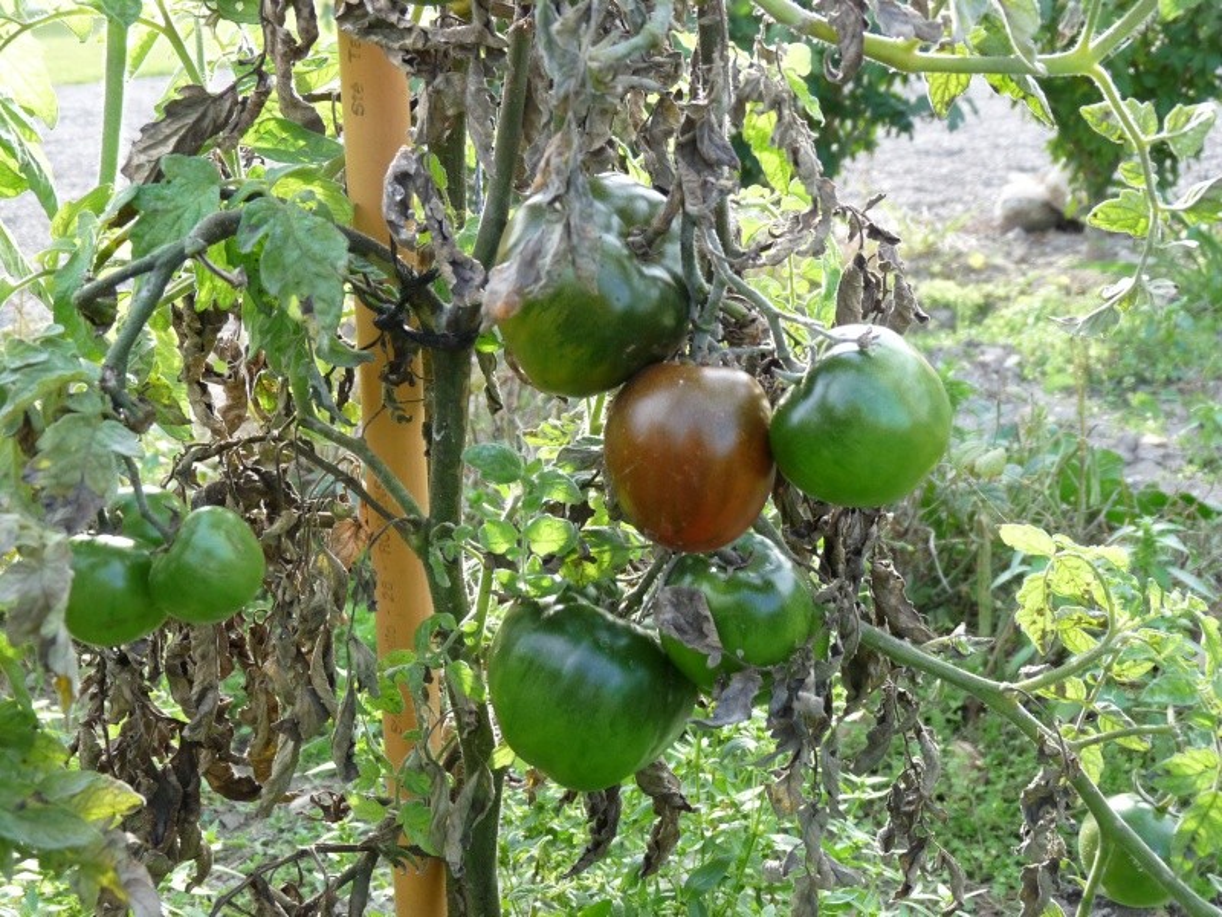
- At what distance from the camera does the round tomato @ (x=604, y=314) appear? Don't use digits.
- Seventy-four centimetres.
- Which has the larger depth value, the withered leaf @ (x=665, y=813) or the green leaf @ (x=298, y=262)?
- The withered leaf.
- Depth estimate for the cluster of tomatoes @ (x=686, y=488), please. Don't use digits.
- Seventy-three centimetres.
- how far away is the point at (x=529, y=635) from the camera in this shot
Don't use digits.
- Eighty-three centimetres.
